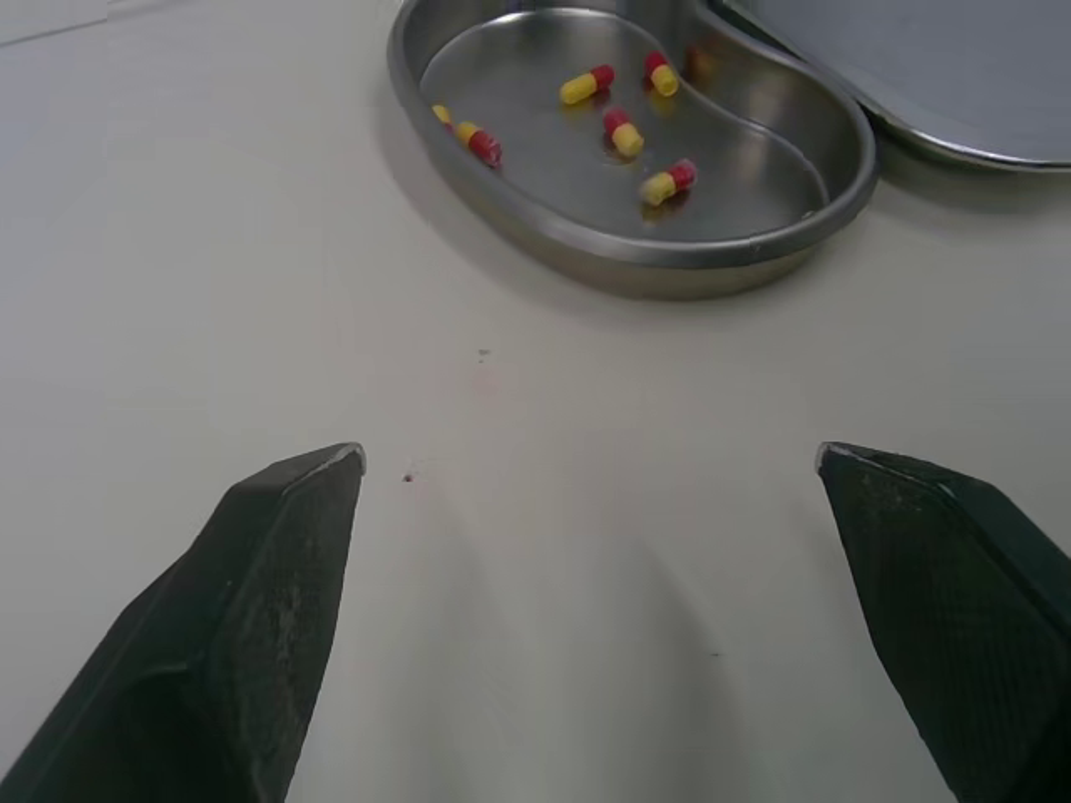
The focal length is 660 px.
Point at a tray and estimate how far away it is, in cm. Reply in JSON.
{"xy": [778, 143], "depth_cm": 21.4}
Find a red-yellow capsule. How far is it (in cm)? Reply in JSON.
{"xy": [663, 184], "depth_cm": 19.8}
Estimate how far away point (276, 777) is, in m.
0.066
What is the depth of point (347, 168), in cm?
21.3
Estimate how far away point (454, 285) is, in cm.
18.4
